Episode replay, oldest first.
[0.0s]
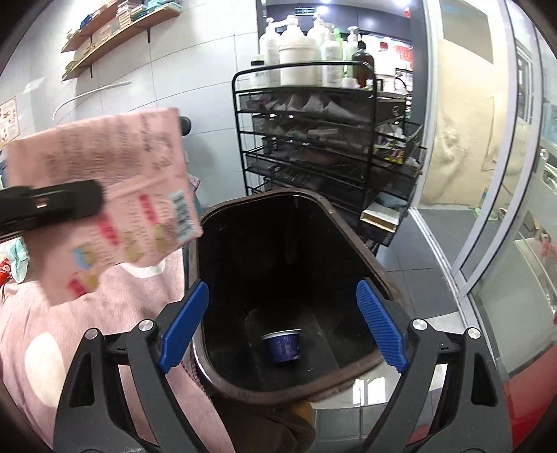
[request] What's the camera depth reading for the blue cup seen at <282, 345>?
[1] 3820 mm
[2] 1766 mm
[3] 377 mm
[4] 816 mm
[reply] 3
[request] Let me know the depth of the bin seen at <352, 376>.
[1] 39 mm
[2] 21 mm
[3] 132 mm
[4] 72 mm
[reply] 3
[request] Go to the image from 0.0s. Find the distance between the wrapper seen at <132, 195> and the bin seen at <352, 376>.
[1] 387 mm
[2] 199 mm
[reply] 2
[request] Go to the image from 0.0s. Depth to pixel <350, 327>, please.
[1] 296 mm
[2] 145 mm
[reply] 1
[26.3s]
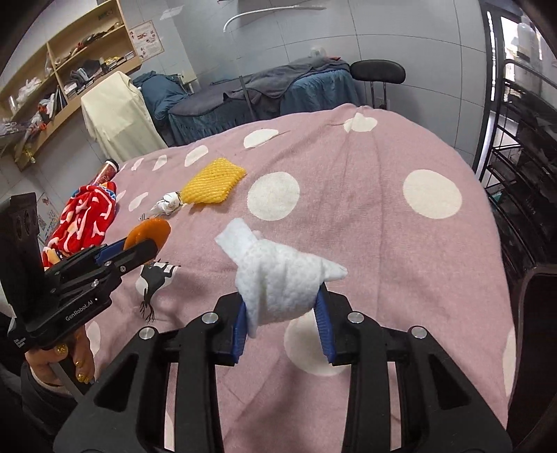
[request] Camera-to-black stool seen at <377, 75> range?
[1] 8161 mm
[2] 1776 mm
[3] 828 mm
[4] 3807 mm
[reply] 3
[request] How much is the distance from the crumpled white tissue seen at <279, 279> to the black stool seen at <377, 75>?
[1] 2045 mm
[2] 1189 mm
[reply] 2
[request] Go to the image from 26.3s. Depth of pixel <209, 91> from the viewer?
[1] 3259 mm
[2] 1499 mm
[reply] 2
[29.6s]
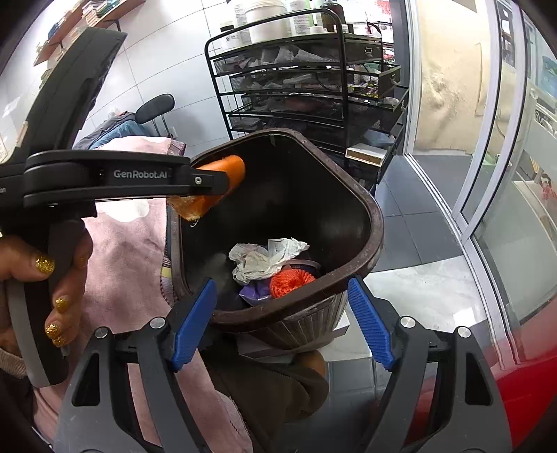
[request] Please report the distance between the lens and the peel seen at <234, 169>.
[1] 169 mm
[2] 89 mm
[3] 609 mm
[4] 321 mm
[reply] 1
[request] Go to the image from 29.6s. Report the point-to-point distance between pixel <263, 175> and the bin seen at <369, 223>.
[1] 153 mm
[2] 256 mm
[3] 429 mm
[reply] 2
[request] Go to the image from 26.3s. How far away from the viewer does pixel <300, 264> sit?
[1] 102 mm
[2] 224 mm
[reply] 1
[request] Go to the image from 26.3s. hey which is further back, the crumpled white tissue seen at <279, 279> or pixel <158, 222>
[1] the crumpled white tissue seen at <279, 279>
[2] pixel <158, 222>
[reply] 2
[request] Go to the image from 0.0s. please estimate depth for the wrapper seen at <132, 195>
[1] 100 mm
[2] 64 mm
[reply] 1
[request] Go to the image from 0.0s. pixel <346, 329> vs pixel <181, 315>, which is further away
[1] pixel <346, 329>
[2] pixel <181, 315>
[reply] 1
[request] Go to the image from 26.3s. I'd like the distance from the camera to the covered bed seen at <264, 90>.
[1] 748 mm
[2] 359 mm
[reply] 1
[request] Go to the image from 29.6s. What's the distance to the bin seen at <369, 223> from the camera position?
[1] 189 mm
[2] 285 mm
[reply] 1
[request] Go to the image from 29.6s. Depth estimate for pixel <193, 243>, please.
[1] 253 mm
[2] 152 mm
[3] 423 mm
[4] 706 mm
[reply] 1
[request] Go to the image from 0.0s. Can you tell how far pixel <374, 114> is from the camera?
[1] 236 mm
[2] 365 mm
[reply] 2
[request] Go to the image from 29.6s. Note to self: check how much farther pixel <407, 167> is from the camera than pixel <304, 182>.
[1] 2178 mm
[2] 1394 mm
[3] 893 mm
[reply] 3
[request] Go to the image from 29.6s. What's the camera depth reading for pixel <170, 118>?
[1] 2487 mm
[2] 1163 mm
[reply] 2
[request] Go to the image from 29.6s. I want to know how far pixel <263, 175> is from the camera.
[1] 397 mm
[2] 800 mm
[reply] 1
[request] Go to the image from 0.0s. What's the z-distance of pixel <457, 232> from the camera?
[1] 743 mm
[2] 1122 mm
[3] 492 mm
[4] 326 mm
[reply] 2
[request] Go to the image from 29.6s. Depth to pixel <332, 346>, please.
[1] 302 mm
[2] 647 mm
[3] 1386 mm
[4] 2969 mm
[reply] 2
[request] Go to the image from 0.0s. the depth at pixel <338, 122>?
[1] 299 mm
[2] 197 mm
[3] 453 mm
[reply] 3
